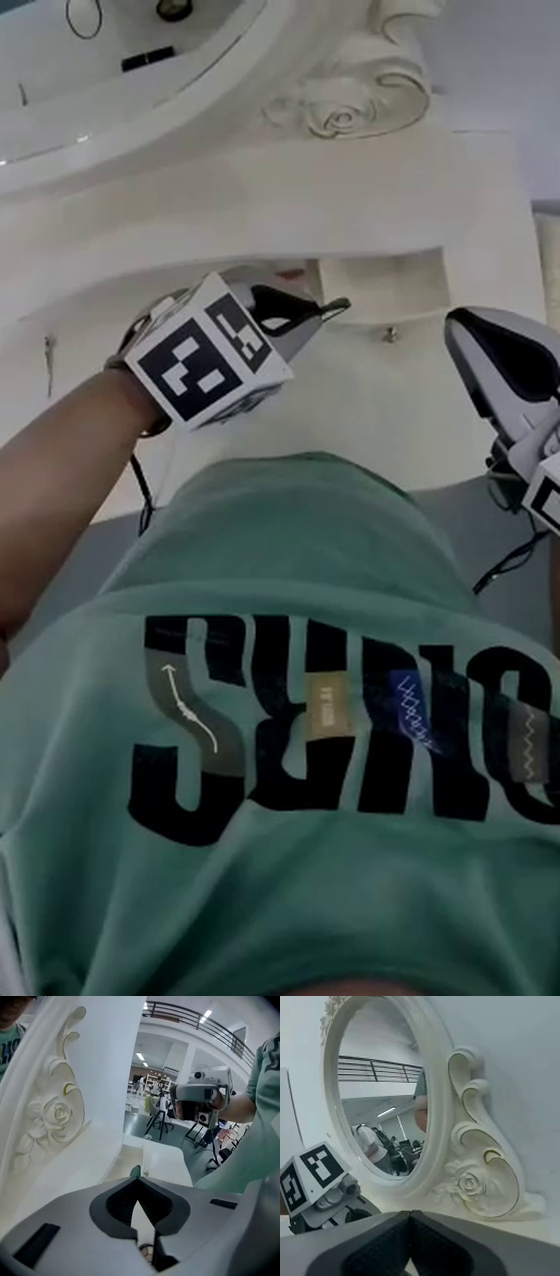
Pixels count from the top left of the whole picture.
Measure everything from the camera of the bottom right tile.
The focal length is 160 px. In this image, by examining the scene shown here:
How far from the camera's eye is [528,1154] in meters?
0.266

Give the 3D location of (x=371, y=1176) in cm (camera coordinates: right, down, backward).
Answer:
(-16.2, 13.8, -53.2)

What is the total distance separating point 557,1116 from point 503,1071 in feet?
0.390

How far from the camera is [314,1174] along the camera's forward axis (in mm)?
178

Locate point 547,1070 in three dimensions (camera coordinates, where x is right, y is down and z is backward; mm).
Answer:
(207, -104, -217)

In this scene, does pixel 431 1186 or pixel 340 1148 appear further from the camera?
pixel 340 1148

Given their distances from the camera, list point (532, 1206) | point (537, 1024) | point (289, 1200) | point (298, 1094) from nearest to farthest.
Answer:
1. point (289, 1200)
2. point (537, 1024)
3. point (532, 1206)
4. point (298, 1094)

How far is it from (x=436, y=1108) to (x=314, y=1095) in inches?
29.30

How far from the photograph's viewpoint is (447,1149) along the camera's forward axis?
0.313 metres

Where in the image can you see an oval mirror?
(379, 1093)

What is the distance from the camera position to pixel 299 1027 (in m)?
0.752

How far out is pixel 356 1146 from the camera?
0.592 meters

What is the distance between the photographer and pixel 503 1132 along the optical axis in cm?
28.4

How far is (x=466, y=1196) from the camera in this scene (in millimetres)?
304

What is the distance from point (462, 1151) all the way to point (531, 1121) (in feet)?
0.434

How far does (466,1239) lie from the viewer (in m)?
0.072

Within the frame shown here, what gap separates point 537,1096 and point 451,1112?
152 mm
